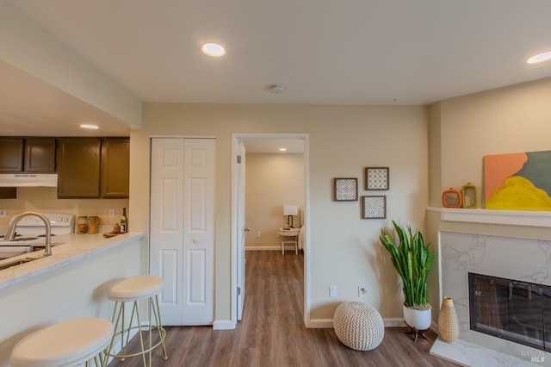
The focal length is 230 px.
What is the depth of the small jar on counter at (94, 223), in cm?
304.3
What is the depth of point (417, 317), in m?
2.295
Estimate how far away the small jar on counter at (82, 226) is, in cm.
305.9
